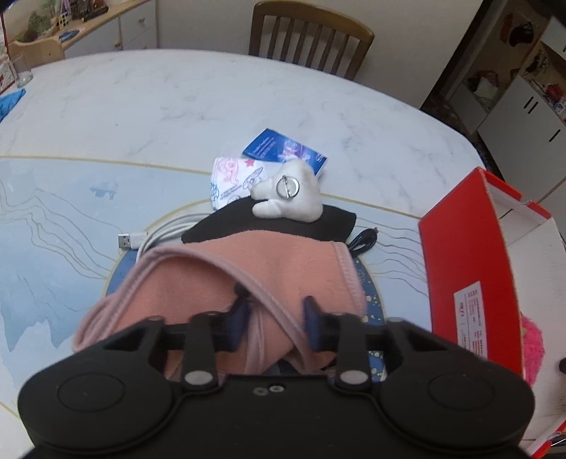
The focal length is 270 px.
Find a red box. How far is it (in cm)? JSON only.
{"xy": [460, 254], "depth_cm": 19.7}
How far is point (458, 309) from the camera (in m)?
0.184
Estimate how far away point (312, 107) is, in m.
0.339
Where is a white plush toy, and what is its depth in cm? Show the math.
Pixel: (290, 194)
Edges: (250, 195), (319, 189)
Size in pixels = sqrt((319 - 250)**2 + (195 - 189)**2) = 69 px
Real size ~ 5.5 cm
Distance from the camera = focal length * real size / size in pixels = 270 * 5.5 / 69 = 21.5 cm
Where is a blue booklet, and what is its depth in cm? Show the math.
Pixel: (279, 147)
Edges: (251, 141), (326, 160)
Size in pixels = sqrt((326 - 251)**2 + (160 - 141)**2) = 77 px
Real size ~ 7.7 cm
Distance from the camera = focal length * real size / size in pixels = 270 * 7.7 / 77 = 27.0 cm
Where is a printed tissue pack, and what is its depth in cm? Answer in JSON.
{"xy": [229, 180], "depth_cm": 22.9}
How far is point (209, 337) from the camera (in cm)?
8.0
